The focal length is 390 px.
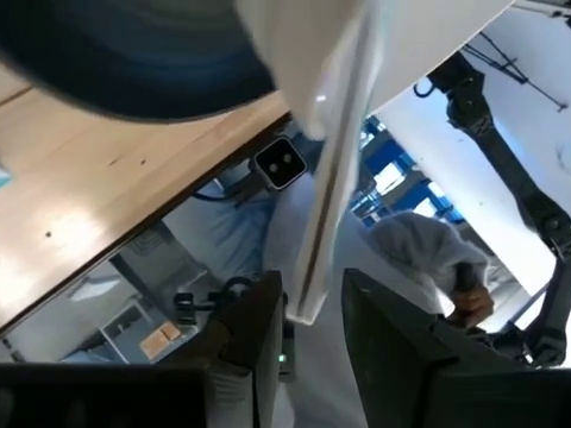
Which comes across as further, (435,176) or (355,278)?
(435,176)

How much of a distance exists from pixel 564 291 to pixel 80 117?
34.91 inches

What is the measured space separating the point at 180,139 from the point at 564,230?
0.775 metres

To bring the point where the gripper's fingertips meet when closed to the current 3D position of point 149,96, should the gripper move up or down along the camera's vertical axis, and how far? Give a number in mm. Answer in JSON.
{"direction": "up", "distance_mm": 59}

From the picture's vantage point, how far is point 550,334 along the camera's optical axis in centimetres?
77.4

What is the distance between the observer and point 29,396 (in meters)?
0.034

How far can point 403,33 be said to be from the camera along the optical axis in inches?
5.59

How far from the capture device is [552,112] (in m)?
3.299

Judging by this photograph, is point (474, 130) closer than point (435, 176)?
Yes

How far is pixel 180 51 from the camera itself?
5.30 inches

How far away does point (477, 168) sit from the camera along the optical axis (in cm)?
339.4

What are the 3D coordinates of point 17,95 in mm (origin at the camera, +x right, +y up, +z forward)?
(-92, 41, 127)

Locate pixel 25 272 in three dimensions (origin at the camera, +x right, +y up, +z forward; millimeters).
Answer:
(-184, -42, 262)

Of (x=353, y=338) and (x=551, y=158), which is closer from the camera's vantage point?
(x=353, y=338)

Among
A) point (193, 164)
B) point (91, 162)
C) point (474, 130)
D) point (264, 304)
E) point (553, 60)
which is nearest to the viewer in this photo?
point (264, 304)

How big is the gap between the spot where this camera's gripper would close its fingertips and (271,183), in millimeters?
292

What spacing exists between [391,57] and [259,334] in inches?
4.48

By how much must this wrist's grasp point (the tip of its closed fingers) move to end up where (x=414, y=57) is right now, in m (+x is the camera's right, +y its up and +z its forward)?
(0.043, 0.078, 0.036)

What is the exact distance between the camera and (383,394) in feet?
0.235

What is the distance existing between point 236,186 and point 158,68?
0.880 feet

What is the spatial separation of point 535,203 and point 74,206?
79.9 cm

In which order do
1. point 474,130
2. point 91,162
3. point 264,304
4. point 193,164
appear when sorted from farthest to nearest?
point 474,130 > point 193,164 > point 91,162 > point 264,304

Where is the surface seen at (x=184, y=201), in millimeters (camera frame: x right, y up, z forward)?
(-104, 13, 392)

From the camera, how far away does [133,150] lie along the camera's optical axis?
0.735 ft

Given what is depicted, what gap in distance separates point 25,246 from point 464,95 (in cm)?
74.7

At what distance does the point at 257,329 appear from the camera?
6.9 cm

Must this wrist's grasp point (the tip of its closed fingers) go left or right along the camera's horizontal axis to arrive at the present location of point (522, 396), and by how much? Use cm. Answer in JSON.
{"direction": "right", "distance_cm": 1.8}
